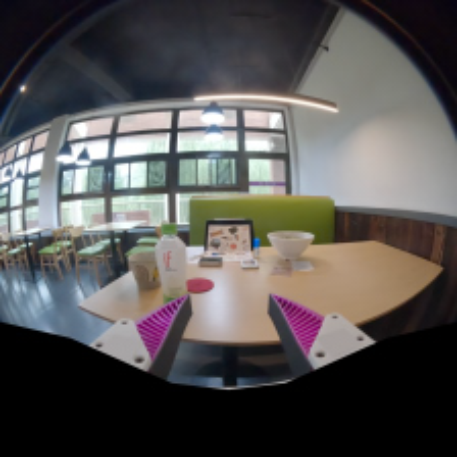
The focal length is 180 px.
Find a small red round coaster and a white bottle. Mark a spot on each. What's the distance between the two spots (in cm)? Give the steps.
Small red round coaster: pixel (200, 286), depth ≈ 47.3 cm
White bottle: pixel (174, 264), depth ≈ 31.5 cm
Difference across the image ≈ 9.8 cm
Depth difference = 47.3 - 31.5 = 15.8 cm
Distance = sqrt(difference across the image^2 + depth difference^2) = sqrt(9.8^2 + 15.8^2) = 18.6 cm
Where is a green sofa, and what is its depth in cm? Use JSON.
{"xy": [286, 213], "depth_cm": 146.6}
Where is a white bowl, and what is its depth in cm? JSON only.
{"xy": [290, 245], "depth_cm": 65.3}
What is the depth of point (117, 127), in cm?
274.6
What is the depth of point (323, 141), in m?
1.933
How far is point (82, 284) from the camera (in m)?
1.905
